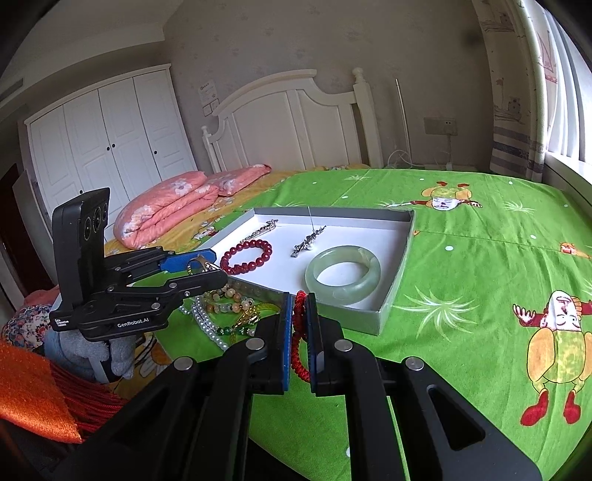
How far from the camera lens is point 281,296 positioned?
0.682ft

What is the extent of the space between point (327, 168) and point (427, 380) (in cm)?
129.3

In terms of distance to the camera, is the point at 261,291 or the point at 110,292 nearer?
the point at 110,292

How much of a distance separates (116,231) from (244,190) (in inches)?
35.26

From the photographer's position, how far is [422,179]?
1.421 ft

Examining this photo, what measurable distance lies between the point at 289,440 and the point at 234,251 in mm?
281

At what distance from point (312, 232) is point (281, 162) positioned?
1.342m

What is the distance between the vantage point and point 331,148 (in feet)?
4.189

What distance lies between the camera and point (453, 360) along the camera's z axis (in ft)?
0.411

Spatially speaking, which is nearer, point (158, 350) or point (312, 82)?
point (158, 350)

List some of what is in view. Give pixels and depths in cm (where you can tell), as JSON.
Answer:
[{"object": "red cord bracelet", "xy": [298, 333]}, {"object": "white headboard", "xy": [292, 122], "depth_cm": 132.1}, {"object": "white floor", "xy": [388, 258], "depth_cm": 24.8}, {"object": "red bead bracelet", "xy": [247, 255]}, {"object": "jade bangle", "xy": [342, 276]}]

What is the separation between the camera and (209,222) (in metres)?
1.053

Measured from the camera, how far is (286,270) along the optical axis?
281 mm

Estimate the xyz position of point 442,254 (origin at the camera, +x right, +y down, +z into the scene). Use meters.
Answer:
(0.169, 0.011, 0.227)

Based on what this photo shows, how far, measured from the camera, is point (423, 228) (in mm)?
282

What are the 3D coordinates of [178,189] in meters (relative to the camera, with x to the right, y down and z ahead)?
(-0.722, -0.335, 1.228)

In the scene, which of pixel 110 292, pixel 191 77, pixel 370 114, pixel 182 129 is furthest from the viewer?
pixel 182 129

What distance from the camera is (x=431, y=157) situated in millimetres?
985
